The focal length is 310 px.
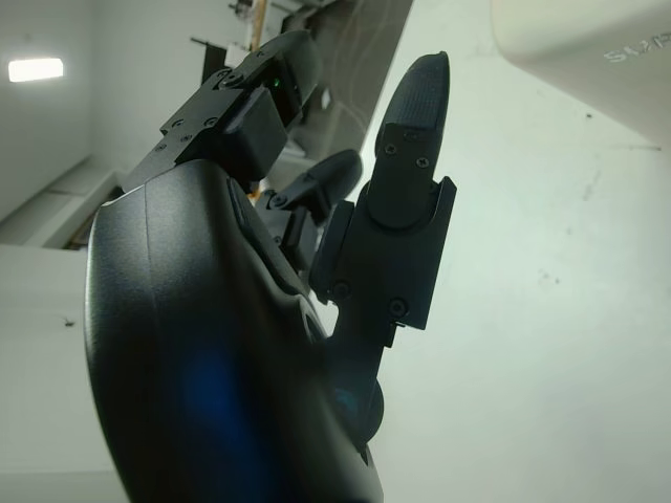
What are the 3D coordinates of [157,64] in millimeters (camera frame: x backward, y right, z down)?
(-3164, -1731, -1829)

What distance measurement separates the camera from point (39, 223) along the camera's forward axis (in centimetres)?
277.7

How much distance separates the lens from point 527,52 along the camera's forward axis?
0.12m

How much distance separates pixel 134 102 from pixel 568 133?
411.8 cm

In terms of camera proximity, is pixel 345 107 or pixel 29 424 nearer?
pixel 29 424

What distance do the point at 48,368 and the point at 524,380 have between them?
251.2 cm

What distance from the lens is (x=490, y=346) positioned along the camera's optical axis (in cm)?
29.5

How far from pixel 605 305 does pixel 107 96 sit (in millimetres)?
4353

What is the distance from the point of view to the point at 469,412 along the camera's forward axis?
306 mm

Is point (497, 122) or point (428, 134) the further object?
point (497, 122)

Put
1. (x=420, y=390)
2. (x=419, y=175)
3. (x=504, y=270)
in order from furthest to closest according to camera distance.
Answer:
1. (x=420, y=390)
2. (x=504, y=270)
3. (x=419, y=175)

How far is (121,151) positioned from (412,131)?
175.75 inches

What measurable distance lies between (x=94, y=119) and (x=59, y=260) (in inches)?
74.33

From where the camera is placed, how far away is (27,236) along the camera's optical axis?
2642mm

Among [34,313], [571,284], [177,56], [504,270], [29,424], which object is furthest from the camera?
[177,56]

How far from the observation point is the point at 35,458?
150.2 cm

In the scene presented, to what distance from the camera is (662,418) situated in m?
0.18

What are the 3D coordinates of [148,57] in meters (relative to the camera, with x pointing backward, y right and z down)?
(-3.129, -1.810, -1.886)

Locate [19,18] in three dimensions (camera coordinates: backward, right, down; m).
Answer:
(-2.322, -2.435, -1.781)

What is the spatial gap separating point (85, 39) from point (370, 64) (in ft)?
9.52

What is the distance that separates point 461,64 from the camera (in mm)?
372

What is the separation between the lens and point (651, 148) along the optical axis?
0.20 metres

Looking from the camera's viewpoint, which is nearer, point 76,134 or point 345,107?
point 345,107
